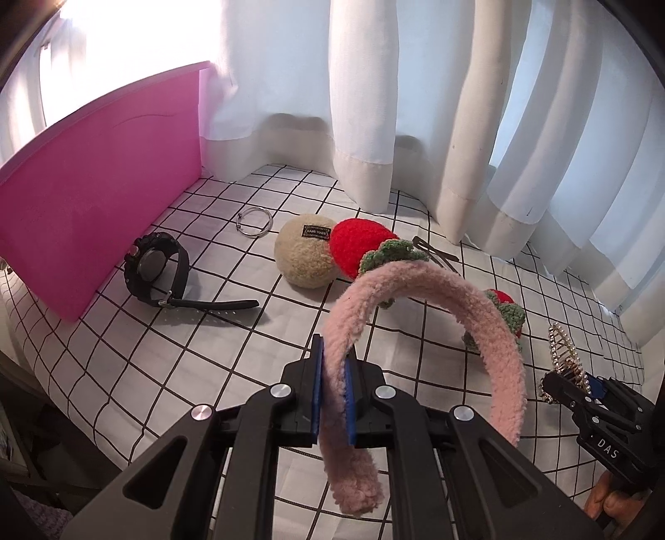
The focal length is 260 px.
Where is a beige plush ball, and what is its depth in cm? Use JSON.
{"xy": [306, 255], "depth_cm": 21.1}
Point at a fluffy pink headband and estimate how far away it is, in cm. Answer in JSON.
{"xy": [415, 287], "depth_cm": 14.2}
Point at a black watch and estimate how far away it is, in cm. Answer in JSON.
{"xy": [159, 270], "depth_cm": 21.0}
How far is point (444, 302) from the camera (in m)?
0.151
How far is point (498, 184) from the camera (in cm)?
23.8
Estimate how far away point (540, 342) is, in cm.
21.6
